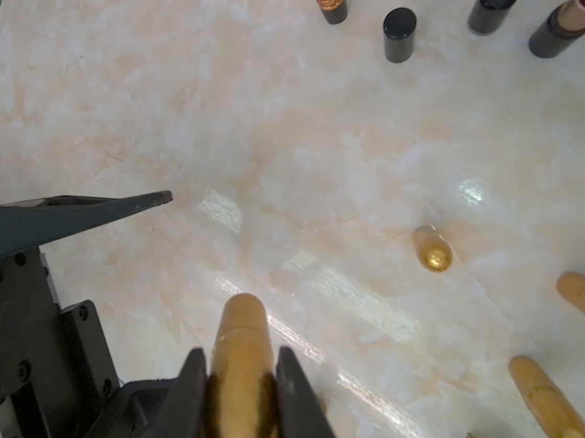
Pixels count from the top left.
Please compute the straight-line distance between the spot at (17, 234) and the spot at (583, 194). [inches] 12.3
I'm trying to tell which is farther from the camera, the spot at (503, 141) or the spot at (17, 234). spot at (503, 141)
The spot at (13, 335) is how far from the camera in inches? 5.0
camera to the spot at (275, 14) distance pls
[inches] 11.4
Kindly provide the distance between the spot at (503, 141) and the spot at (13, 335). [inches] 11.7
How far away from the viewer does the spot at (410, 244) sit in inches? 10.9
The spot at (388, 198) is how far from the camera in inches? 11.0
